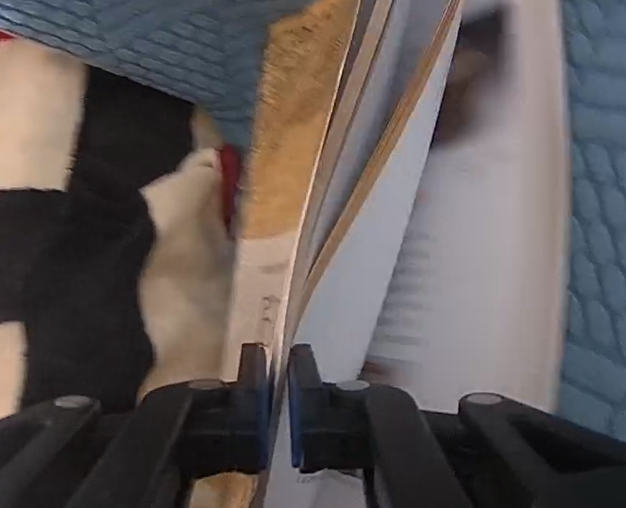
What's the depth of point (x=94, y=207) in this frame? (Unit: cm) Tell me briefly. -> Roughly 30.9 centimeters from the viewpoint.
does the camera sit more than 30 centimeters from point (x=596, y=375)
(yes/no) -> no
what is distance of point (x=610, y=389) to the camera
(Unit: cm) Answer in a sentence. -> Point (x=610, y=389) sits about 15.9 centimeters away.
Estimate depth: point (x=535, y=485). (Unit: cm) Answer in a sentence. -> Point (x=535, y=485) sits about 6.4 centimeters away.
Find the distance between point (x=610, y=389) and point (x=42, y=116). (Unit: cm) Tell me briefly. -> About 30.5 centimeters apart.
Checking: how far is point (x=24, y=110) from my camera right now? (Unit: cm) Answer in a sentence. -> The camera is 30.8 centimeters from point (x=24, y=110).
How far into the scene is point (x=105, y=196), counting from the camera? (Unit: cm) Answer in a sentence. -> The depth is 31.3 centimeters.
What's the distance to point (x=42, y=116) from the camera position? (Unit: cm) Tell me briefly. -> Depth: 31.0 centimeters.
